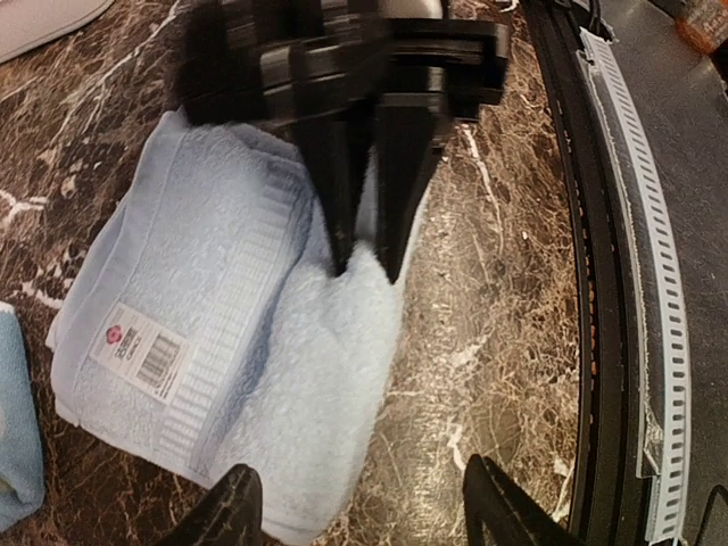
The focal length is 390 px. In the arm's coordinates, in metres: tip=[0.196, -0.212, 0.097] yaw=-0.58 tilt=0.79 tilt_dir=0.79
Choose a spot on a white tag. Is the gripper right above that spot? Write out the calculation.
White tag: pixel (134, 347)
Spot straight below the gripper: (345, 466)
Gap right in the image ≈ -0.091 m
Gap up in the image ≈ 0.043 m
Image right, in the arm's axes = (cos(yaw), sin(yaw)) = (cos(-0.58), sin(-0.58)) = (0.836, -0.548)
Image up, in the arm's axes = (-sin(yaw), cos(yaw)) = (0.548, 0.836)
Move = gap right × image right + gap up × image up = -0.091 × (0.836, -0.548) + 0.043 × (0.548, 0.836) = (-0.053, 0.086) m
New position = tip + move = (0.196, -0.212) + (-0.053, 0.086) = (0.143, -0.126) m
Length of the move = √((-0.053)² + 0.086²) = 0.101 m
Lined up (within 0.02 m)? 0.101 ≥ 0.02, so no
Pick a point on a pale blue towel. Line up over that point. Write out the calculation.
Pale blue towel: pixel (213, 245)
Spot straight below the gripper: (345, 466)
Gap right in the image ≈ -0.058 m
Gap up in the image ≈ 0.094 m
Image right, in the arm's axes = (cos(yaw), sin(yaw)) = (cos(-0.58), sin(-0.58)) = (0.836, -0.548)
Image up, in the arm's axes = (-sin(yaw), cos(yaw)) = (0.548, 0.836)
Move = gap right × image right + gap up × image up = -0.058 × (0.836, -0.548) + 0.094 × (0.548, 0.836) = (0.003, 0.110) m
New position = tip + move = (0.196, -0.212) + (0.003, 0.110) = (0.199, -0.102) m
Length of the move = √(0.003² + 0.110²) = 0.110 m
Already lined up (within 0.02 m)? 0.110 ≥ 0.02, so no
